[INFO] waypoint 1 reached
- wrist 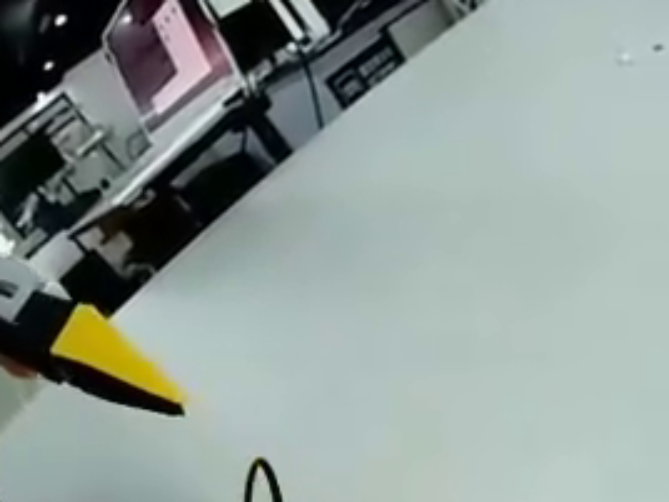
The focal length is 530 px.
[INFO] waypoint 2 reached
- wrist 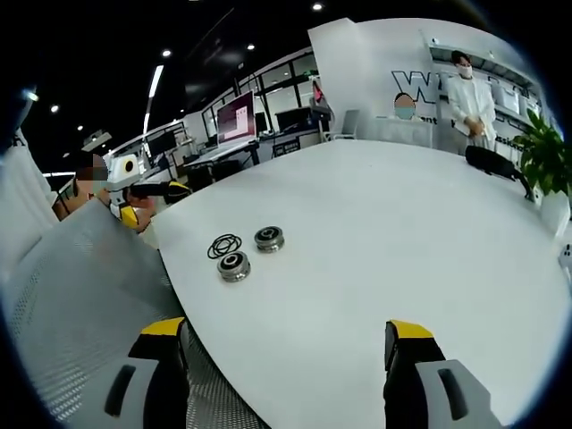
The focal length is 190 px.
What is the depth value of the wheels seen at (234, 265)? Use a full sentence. Measured from the camera, the wheels seen at (234, 265) are 223 mm away.
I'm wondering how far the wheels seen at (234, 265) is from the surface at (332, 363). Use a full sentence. The vector from the surface at (332, 363) to the wheels seen at (234, 265) has a length of 157 mm.
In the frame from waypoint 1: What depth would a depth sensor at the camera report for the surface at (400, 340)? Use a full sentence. The estimated depth of the surface at (400, 340) from the camera is 244 mm.
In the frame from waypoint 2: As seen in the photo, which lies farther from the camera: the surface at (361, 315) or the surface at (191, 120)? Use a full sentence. Of the pair the surface at (361, 315) and the surface at (191, 120), the one farther out is the surface at (191, 120).
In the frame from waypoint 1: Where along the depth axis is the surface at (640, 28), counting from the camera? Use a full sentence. The camera's distance to the surface at (640, 28) comes out to 404 mm.
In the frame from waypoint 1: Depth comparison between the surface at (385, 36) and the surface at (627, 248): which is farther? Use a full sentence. As for the surface at (385, 36) and the surface at (627, 248), the farther away is the surface at (385, 36).
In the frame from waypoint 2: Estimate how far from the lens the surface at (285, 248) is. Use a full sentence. By my estimate, the surface at (285, 248) is 265 mm from the camera.
